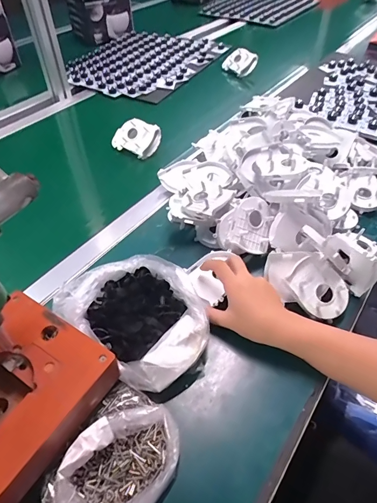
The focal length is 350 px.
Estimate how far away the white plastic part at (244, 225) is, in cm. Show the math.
Edge pixels: (253, 196), (253, 254)
Physical size ≈ 8.6 cm
Apparent size = 254 − 196 = 58 px
Distance from the camera = focal length × physical size ÷ apparent size = 350 × 8.6 ÷ 58 = 51.9 cm
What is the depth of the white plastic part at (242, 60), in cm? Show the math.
Edge pixels: (227, 56), (254, 69)
Physical size ≈ 8.5 cm
Apparent size = √((254 − 227)² + (69 − 56)²) = 30 px
Distance from the camera = focal length × physical size ÷ apparent size = 350 × 8.5 ÷ 30 = 99.2 cm
